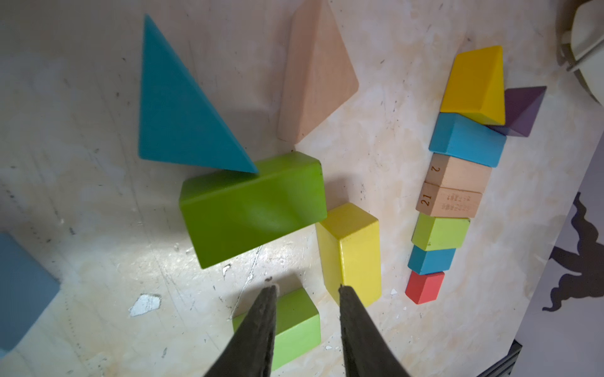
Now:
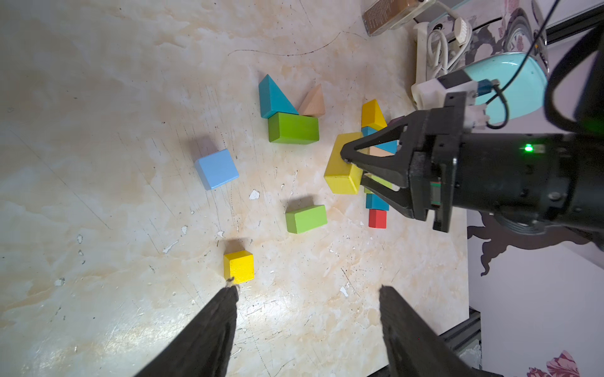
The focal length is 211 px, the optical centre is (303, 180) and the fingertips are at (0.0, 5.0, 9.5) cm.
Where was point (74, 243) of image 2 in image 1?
out of view
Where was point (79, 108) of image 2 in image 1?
out of view
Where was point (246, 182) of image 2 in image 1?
[116, 285]
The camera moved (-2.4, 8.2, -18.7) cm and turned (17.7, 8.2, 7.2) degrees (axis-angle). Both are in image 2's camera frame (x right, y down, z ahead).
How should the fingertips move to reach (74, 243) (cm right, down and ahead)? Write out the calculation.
Same point in image 1: out of view, so can't triangulate
Depth by eye ≈ 16.9 cm
Right of the camera ≈ -18.5 cm
Down from the camera ≈ 4.7 cm
Offset = (right, down, depth) - fingertips = (-18.5, 4.7, 16.9) - (0.0, 5.0, 9.5) = (-18.5, -0.3, 7.4) cm
Between the fingers? no
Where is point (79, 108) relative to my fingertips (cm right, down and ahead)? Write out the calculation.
Same point in image 1: out of view, so can't triangulate
Depth by eye ≈ 17.5 cm
Right of the camera ≈ -18.7 cm
Down from the camera ≈ -5.6 cm
Offset = (right, down, depth) - fingertips = (-18.7, -5.6, 17.5) - (0.0, 5.0, 9.5) = (-18.7, -10.6, 8.0) cm
Between the fingers? no
